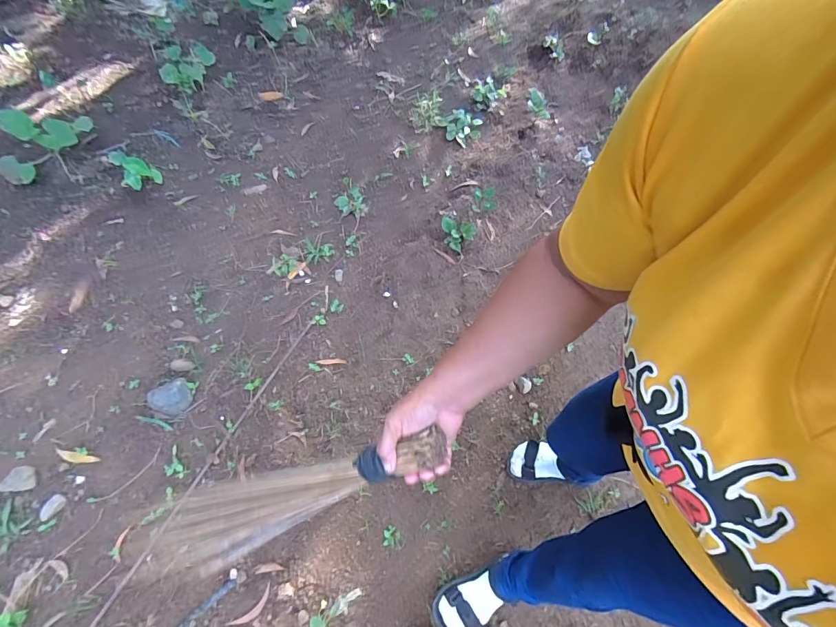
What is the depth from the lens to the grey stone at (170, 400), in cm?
126.9
